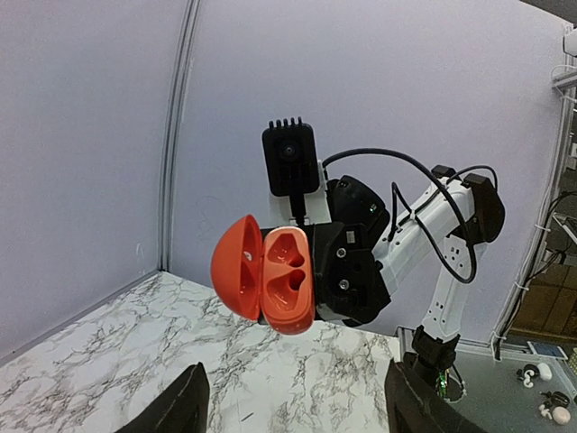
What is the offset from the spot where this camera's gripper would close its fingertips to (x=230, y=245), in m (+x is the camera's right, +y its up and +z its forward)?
(-0.027, 0.043, 0.032)

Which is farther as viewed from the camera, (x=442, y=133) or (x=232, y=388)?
(x=442, y=133)

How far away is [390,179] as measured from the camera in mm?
685

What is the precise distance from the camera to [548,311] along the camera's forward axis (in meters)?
2.063

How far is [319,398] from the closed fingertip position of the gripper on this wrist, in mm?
485

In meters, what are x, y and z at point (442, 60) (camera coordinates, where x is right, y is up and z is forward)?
(0.346, 0.378, 0.586)

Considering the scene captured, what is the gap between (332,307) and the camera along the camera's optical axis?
0.573ft

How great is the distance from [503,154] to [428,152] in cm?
19.3

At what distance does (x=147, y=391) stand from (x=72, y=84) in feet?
1.983

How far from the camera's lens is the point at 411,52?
602mm

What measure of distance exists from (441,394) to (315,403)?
273mm

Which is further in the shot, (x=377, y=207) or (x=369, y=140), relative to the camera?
(x=369, y=140)

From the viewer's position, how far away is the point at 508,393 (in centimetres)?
50.2

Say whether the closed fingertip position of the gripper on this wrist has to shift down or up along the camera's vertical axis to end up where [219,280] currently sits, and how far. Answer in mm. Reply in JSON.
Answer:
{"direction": "up", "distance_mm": 30}

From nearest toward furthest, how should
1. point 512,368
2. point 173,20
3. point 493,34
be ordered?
point 493,34, point 512,368, point 173,20

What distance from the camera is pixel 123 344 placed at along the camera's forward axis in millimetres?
526

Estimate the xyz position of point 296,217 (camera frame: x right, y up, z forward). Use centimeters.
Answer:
(0.2, 0.4, 23.2)

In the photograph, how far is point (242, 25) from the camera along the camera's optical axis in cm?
69.8

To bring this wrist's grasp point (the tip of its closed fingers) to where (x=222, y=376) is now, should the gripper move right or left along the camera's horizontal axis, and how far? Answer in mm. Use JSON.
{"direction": "left", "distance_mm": 136}

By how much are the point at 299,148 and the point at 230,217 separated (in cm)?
64.5

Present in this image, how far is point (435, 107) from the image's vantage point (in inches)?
24.39

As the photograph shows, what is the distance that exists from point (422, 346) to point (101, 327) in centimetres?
67.2

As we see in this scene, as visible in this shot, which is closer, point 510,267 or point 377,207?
point 377,207

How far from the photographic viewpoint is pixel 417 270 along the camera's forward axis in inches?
28.35

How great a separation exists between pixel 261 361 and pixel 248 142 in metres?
0.529

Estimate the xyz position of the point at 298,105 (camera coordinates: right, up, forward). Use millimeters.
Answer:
(12, 288, 711)

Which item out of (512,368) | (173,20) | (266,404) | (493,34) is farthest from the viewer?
(173,20)
